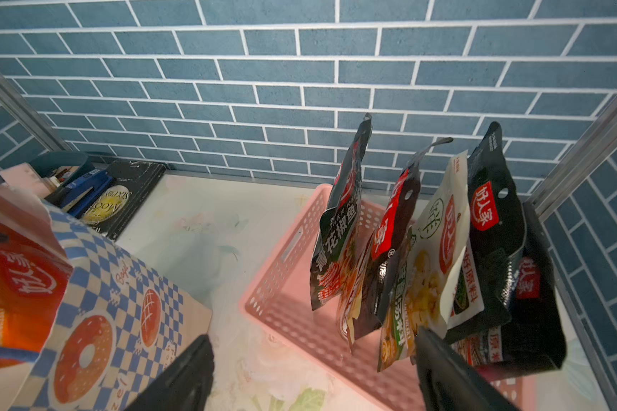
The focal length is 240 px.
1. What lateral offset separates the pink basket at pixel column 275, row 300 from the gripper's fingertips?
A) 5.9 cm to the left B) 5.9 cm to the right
A) 5.9 cm to the left
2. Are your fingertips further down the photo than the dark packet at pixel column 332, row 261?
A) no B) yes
B) yes
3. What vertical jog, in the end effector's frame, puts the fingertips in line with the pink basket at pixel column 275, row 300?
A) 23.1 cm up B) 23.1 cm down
B) 23.1 cm down
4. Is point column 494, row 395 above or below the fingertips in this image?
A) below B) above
A) below
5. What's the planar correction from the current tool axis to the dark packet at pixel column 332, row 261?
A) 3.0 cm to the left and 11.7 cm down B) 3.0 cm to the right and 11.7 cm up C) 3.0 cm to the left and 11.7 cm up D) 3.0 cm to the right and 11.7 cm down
D) 3.0 cm to the right and 11.7 cm down
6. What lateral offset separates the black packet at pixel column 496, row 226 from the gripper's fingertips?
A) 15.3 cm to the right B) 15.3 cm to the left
A) 15.3 cm to the right
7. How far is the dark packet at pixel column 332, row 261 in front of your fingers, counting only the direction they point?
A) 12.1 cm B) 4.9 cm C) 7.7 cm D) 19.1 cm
D) 19.1 cm
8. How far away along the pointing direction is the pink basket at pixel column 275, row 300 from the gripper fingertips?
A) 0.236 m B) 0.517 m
A) 0.236 m
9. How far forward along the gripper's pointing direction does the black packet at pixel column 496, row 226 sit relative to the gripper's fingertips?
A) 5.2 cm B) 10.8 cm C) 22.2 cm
B) 10.8 cm
